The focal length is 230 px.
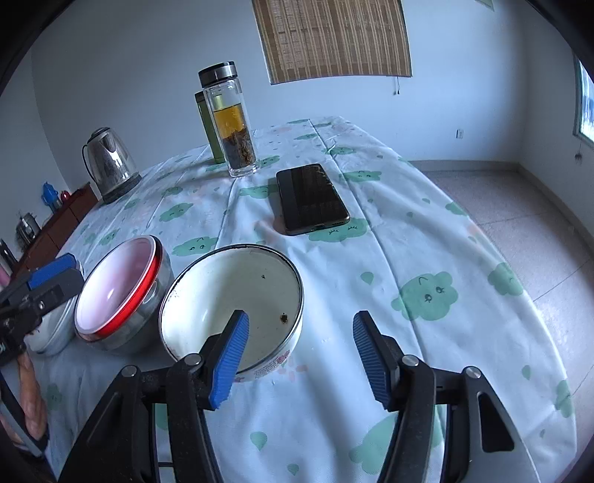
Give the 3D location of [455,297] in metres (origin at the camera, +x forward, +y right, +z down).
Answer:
(0.162, 0.136, 0.036)

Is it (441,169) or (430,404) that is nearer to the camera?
(430,404)

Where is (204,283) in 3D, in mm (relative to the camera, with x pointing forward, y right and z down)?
(178, -79, 23)

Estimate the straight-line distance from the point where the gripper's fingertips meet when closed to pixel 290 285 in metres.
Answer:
0.037

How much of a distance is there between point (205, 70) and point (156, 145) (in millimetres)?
1802

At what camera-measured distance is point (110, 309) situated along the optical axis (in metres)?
0.176

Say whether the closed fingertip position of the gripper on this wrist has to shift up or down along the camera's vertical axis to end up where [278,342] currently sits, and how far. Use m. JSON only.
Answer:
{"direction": "down", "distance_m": 0.029}

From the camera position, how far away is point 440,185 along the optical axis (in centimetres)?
171.2

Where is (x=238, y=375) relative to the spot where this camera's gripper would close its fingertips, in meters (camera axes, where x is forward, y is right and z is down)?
(-0.019, -0.034, 0.029)

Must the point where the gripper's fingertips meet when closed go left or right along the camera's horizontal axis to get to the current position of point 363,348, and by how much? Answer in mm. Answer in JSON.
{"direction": "right", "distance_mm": 29}

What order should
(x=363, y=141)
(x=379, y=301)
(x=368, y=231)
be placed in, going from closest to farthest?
(x=379, y=301) < (x=368, y=231) < (x=363, y=141)

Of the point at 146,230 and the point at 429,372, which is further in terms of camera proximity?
the point at 146,230

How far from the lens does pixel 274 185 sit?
0.344 m

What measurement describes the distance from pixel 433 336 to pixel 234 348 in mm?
142

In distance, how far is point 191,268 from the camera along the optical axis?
0.558 feet

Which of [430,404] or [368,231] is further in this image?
[368,231]

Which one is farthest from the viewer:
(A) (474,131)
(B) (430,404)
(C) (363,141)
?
(A) (474,131)

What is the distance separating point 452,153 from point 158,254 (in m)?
2.531

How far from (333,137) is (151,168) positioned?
0.659 m

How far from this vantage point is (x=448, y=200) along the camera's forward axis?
0.255m

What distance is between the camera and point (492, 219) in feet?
4.331

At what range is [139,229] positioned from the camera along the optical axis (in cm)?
33.9

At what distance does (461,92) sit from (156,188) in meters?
2.472

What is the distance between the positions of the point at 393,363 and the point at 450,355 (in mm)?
103

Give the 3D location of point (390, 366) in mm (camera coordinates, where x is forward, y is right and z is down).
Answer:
(71, 33, 40)

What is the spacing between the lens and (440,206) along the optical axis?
0.248 metres

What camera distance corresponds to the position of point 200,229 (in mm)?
296
